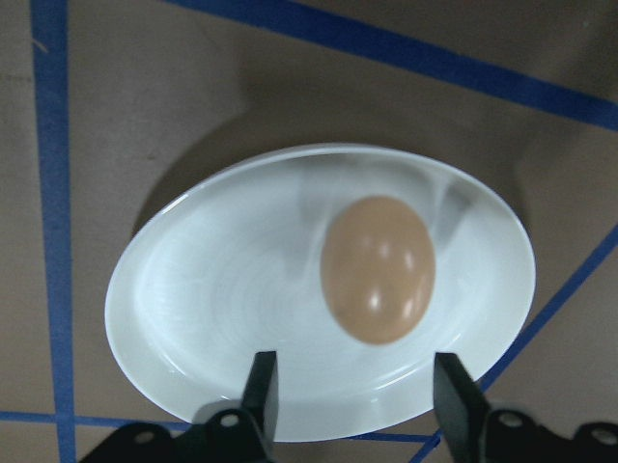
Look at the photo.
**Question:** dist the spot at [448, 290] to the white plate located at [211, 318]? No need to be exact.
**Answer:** Roughly 11 cm

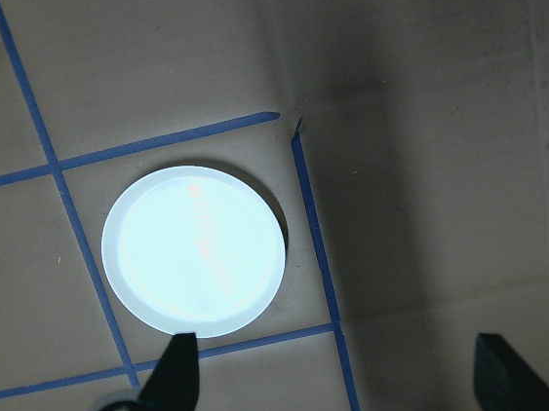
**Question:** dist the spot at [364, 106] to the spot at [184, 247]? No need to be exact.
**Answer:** Roughly 23 cm

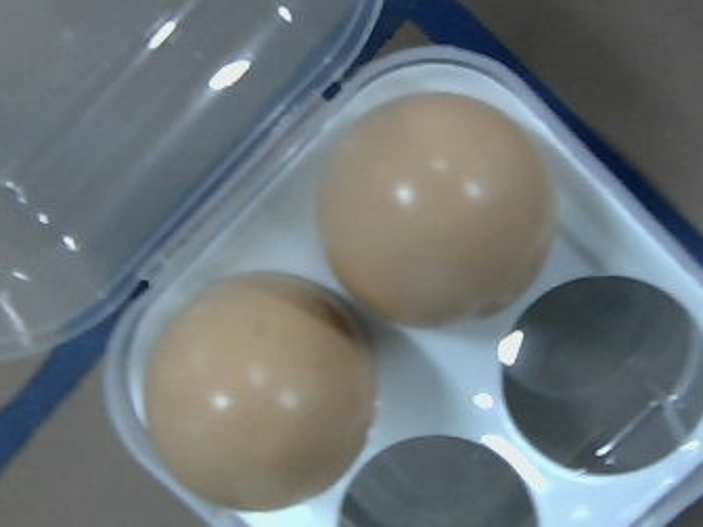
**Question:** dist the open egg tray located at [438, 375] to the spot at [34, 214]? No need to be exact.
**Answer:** Roughly 10 cm

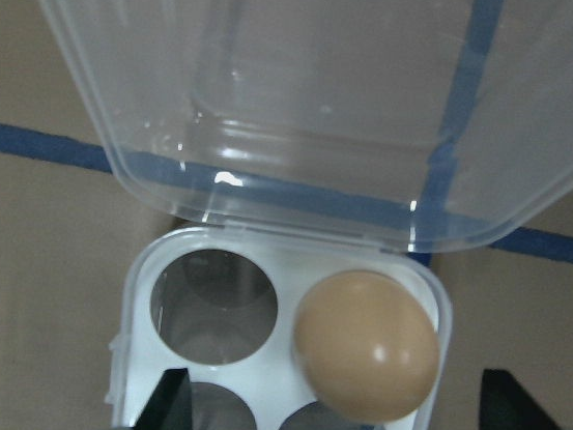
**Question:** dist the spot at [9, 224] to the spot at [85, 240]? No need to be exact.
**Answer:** Roughly 3 cm

